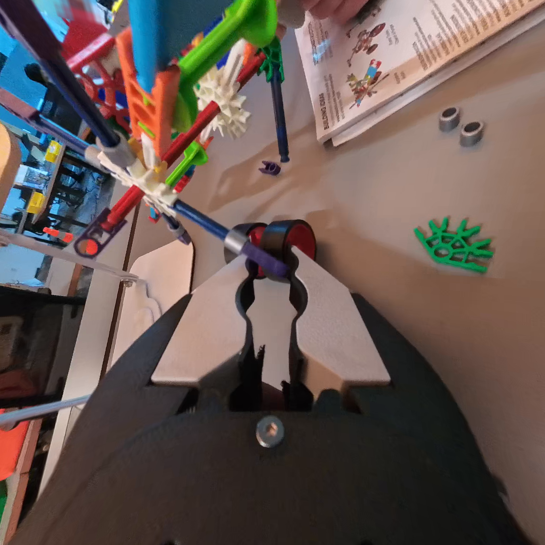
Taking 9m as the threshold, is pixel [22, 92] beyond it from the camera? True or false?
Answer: False
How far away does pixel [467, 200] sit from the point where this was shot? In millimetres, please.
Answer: Approx. 121mm
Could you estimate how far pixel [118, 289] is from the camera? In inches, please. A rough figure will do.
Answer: Approx. 15in
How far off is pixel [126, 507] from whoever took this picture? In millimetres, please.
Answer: Approx. 40mm
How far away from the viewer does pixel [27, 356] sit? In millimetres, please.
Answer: Approx. 947mm
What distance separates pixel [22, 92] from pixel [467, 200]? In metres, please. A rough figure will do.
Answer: Approx. 6.87m
